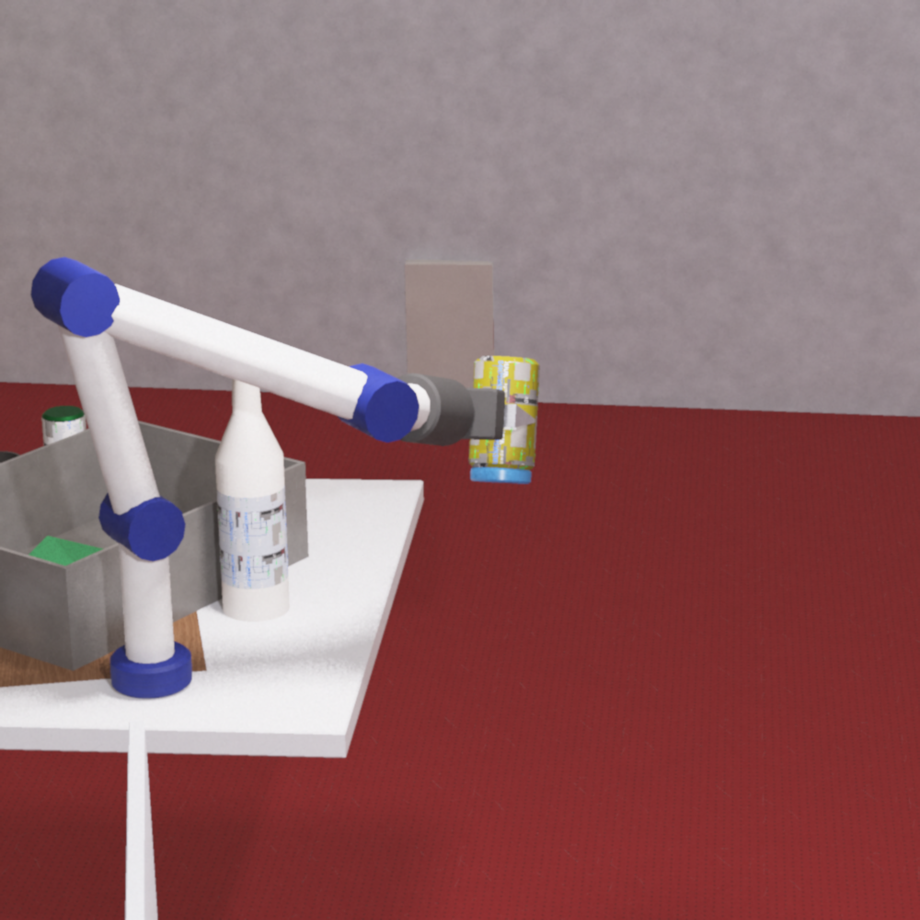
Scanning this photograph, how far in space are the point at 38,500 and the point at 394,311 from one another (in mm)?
3086

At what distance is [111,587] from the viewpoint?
3042 millimetres

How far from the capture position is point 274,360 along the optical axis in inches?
111.98

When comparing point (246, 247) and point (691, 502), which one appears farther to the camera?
point (246, 247)

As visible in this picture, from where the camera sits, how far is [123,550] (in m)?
2.91

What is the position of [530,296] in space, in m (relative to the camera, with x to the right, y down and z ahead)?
(0.160, -0.372, 6.320)

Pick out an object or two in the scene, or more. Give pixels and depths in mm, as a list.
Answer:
- jar (516, 441): 3108 mm

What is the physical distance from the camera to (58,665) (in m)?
3.03

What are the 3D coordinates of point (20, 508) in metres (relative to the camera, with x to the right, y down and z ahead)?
(-0.527, 0.058, 3.328)

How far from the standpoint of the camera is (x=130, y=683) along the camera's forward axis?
2939 mm

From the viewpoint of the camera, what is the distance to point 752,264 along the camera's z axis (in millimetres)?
6204

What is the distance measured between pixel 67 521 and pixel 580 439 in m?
2.86

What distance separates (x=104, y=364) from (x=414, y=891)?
163.7 centimetres

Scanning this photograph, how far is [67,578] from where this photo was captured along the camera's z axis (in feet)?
9.78

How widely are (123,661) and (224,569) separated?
0.22m

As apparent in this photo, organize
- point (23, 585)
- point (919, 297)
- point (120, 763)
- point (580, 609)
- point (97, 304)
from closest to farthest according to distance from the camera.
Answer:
point (97, 304) < point (23, 585) < point (120, 763) < point (580, 609) < point (919, 297)

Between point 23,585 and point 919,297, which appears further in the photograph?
point 919,297

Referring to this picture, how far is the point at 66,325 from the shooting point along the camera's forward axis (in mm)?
2766
